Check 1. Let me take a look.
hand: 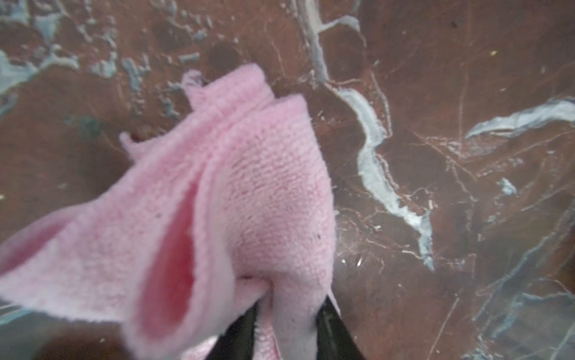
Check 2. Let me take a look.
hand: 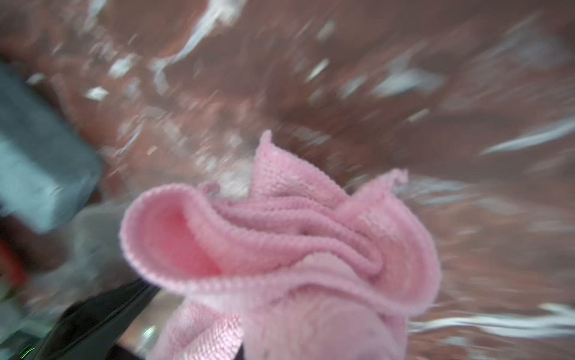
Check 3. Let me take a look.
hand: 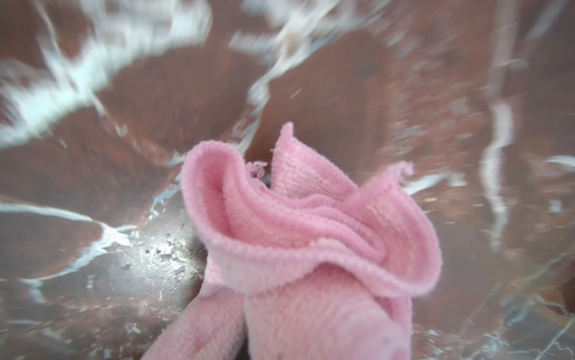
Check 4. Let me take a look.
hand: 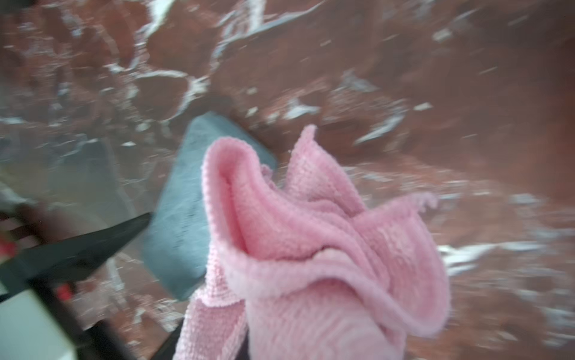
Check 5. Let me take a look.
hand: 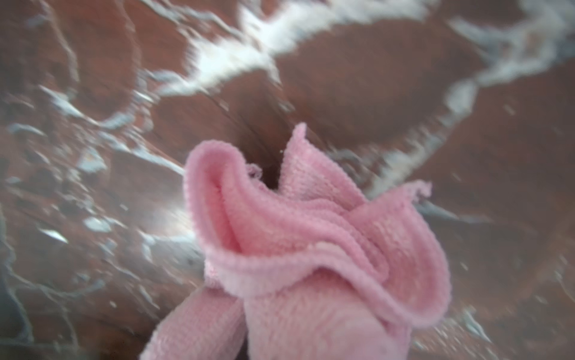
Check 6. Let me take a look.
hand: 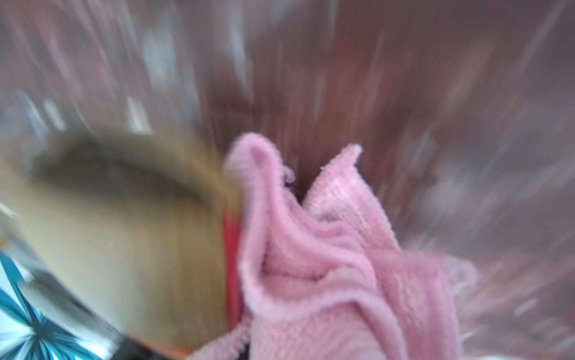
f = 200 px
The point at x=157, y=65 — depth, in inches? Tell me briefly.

Estimated at 2.5 in.

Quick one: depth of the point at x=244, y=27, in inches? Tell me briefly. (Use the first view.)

I'd say 2.8 in.

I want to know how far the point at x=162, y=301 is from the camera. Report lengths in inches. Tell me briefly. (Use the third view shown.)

Roughly 4.9 in from the viewpoint.

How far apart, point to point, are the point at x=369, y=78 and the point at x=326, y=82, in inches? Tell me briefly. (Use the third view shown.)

That's roughly 1.0 in.

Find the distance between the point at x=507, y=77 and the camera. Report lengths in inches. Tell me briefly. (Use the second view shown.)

3.3 in, roughly.

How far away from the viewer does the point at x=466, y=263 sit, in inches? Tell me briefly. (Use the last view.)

The camera is 2.7 in from the point at x=466, y=263.

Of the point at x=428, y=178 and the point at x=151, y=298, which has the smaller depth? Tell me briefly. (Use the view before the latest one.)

The point at x=428, y=178, I think.

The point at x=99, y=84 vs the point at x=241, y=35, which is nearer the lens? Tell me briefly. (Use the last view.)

The point at x=241, y=35, by the look of it.

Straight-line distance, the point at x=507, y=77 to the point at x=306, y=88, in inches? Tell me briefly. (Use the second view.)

My estimate is 3.3 in.

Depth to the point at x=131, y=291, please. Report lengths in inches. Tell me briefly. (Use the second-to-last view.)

4.5 in or so.

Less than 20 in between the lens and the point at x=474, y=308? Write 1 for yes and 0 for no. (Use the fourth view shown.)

1

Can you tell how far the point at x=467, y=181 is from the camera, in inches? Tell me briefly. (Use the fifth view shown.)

3.4 in.

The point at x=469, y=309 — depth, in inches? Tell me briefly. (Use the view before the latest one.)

Somewhere near 4.1 in.

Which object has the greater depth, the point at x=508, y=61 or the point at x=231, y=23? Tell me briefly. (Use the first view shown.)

The point at x=508, y=61 sits farther back.

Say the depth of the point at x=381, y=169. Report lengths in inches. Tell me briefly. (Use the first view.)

The depth is 3.8 in.

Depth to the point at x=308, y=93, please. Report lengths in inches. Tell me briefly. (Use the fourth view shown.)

6.1 in.

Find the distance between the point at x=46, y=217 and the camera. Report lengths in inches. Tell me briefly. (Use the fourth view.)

11.0 in from the camera.

